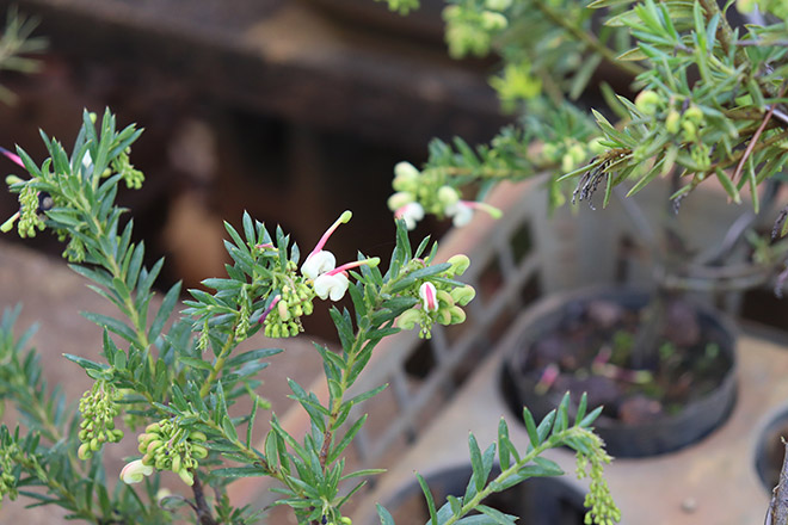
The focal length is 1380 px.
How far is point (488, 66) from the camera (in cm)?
97.3
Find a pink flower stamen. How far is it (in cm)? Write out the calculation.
Pixel: (355, 265)
Opposite edges: (326, 273), (380, 259)
Span in the image = √((380 − 326)² + (273 − 259)²) = 56 px
True span ≈ 1.7 cm
Distance = focal length × true span ÷ span in the image = 1380 × 1.7 ÷ 56 = 41.9 cm
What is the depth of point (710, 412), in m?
0.680
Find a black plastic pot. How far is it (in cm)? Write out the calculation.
Pixel: (607, 426)
Opposite edges: (506, 350), (731, 407)
Span in the image = √((731 − 506)² + (407 − 350)²) = 232 px
True span ≈ 11.5 cm
Distance = focal length × true span ÷ span in the image = 1380 × 11.5 ÷ 232 = 68.4 cm
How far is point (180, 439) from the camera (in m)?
0.421
